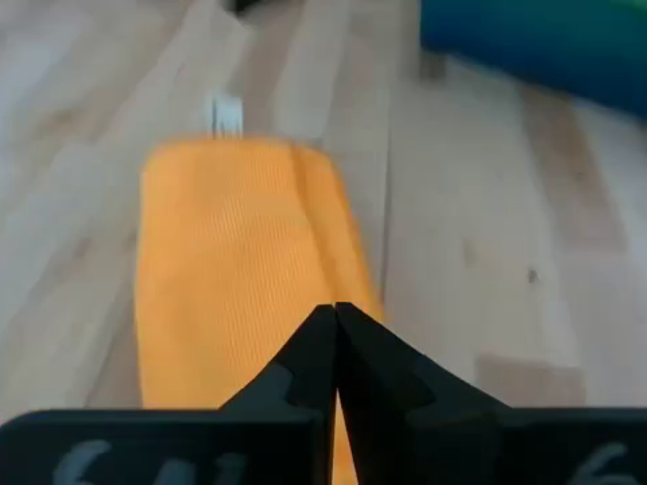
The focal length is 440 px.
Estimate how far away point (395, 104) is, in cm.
33.7
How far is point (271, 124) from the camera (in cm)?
32.2
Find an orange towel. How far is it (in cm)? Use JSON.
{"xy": [250, 251], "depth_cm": 22.1}
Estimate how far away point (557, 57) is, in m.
0.32
